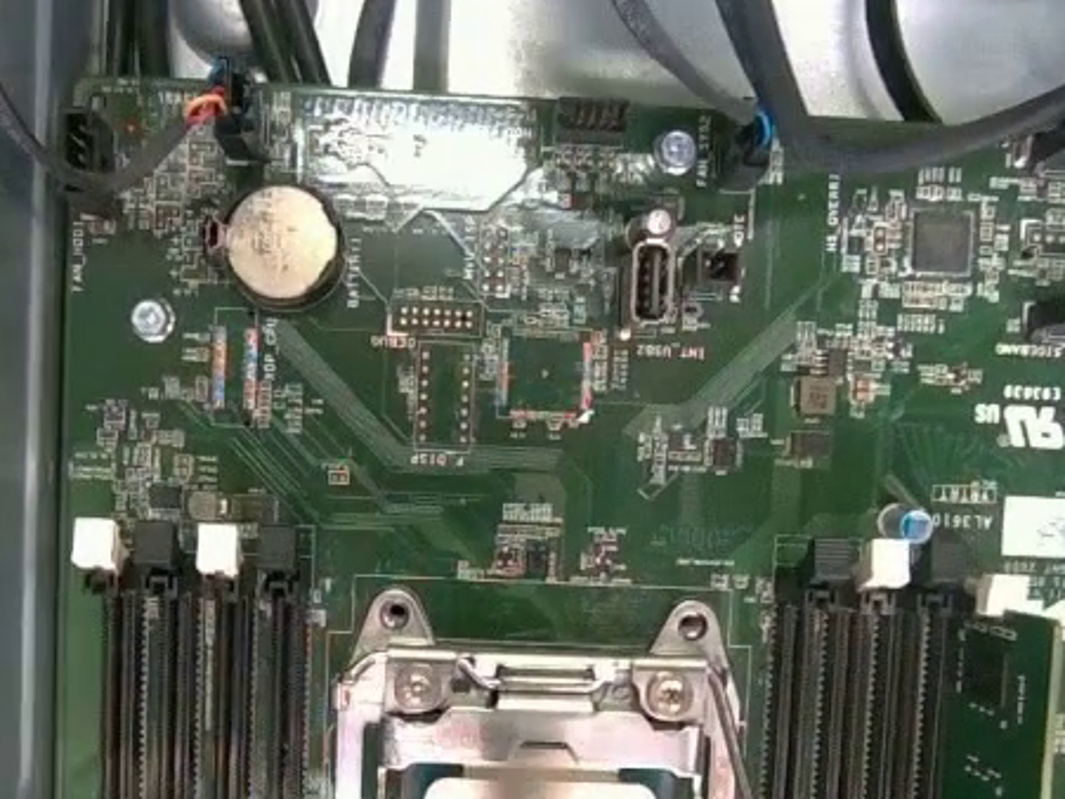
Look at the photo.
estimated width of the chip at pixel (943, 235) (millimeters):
12
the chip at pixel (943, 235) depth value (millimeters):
178
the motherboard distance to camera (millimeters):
177
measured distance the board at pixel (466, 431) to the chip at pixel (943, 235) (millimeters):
99
